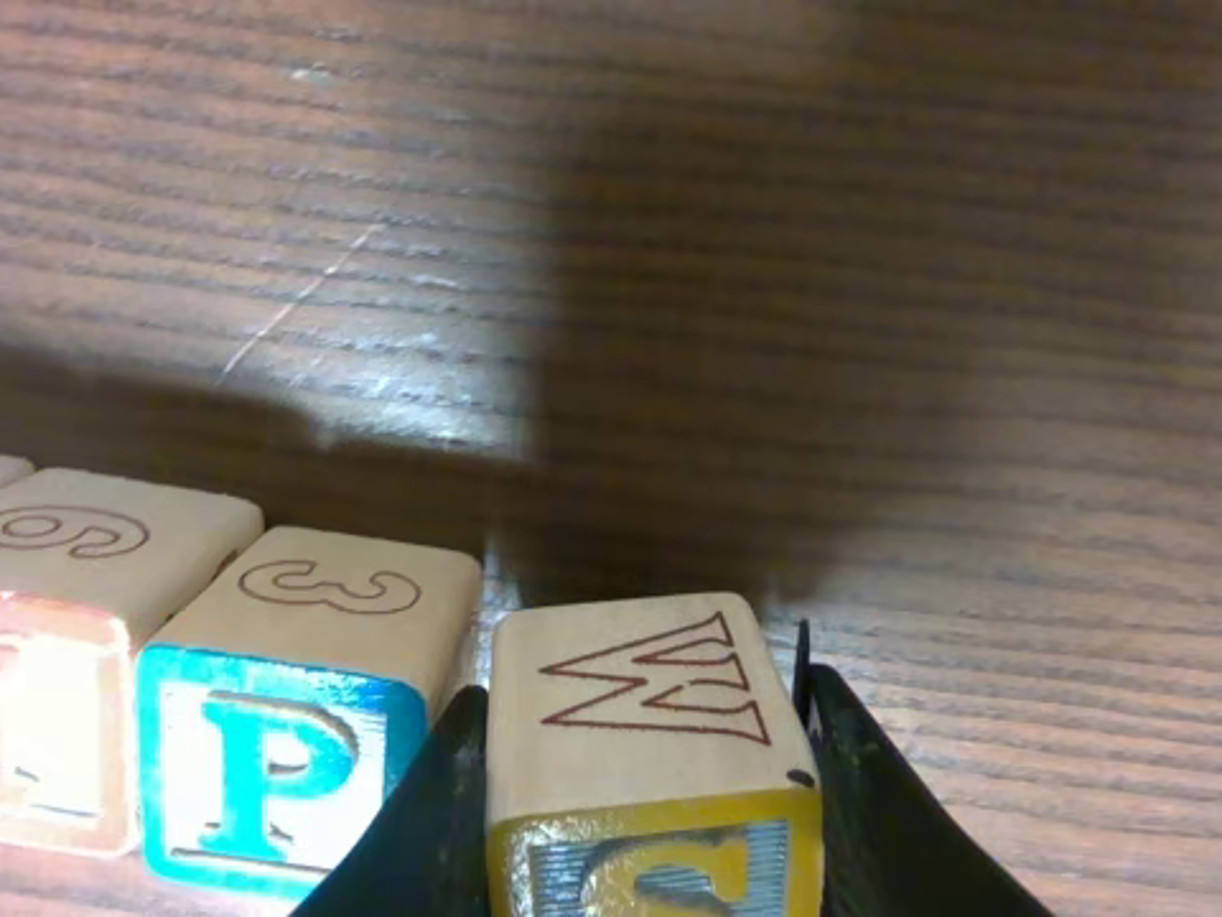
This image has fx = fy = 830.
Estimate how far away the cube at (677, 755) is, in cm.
7.5
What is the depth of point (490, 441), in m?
0.105
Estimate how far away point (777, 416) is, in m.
0.103
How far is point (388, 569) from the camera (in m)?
0.102
